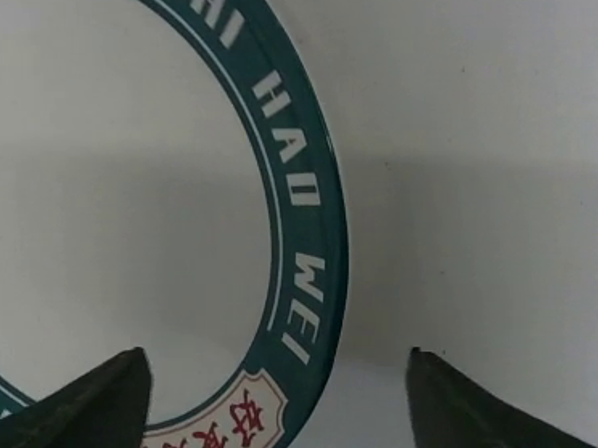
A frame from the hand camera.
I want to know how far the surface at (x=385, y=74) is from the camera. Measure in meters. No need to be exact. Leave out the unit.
0.14
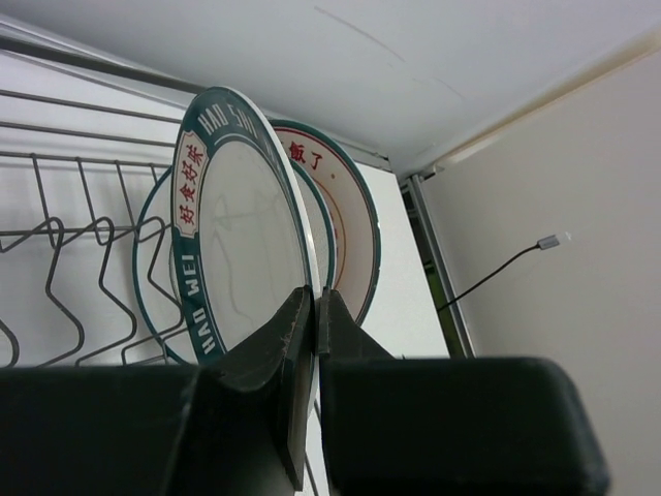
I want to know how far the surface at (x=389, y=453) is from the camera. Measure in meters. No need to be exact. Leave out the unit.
0.03
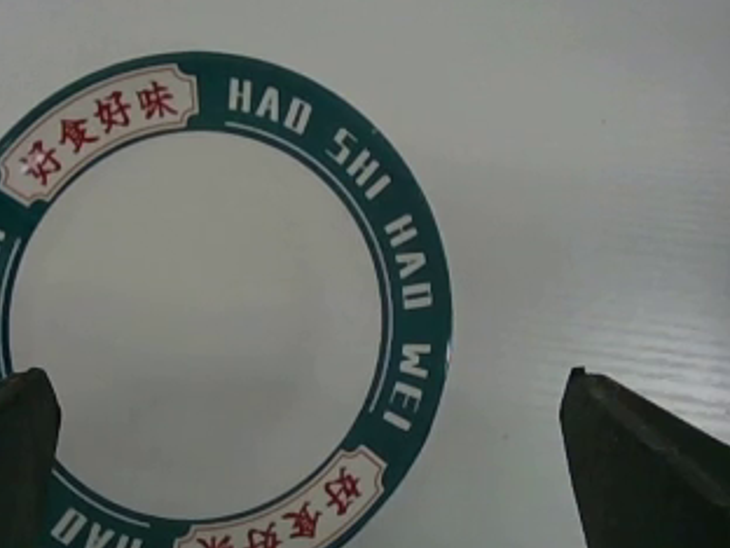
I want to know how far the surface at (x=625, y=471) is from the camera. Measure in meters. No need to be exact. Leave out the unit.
0.12
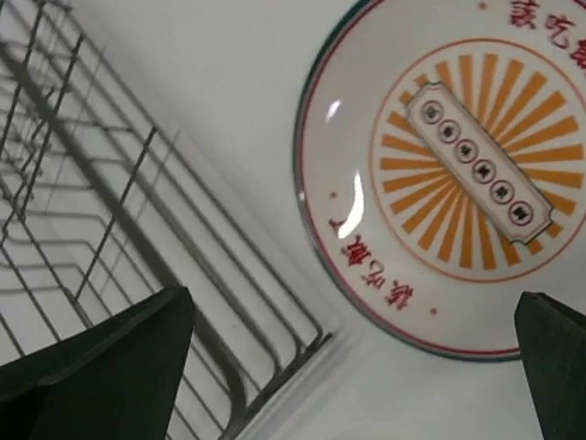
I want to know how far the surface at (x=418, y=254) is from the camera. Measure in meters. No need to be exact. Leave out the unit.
0.31
